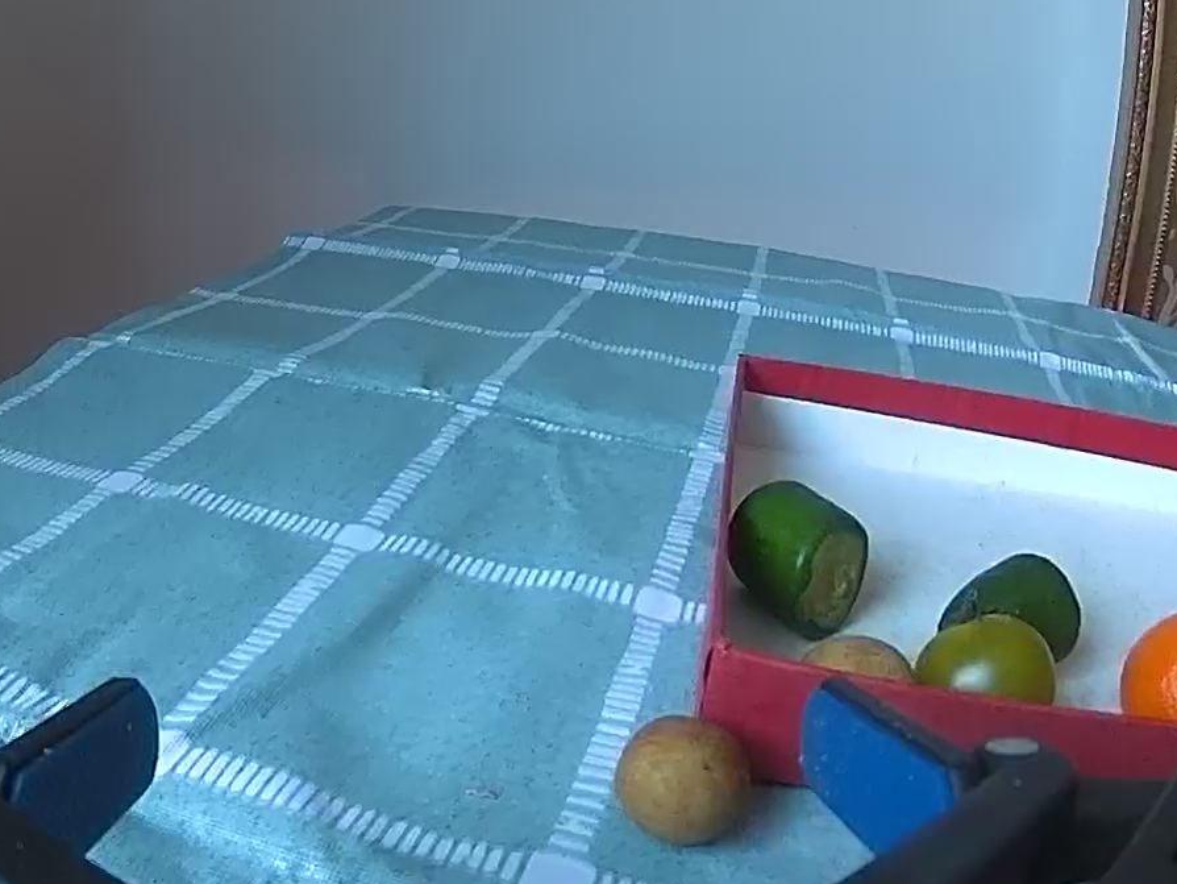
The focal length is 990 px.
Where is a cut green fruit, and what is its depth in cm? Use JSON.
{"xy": [799, 556], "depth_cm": 24.2}
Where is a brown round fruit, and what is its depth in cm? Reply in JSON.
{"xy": [682, 781], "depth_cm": 17.9}
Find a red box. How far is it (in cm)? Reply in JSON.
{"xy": [1128, 502], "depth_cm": 32.4}
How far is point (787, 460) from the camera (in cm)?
34.9
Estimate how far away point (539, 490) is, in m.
0.330
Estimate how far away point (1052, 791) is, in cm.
8.2
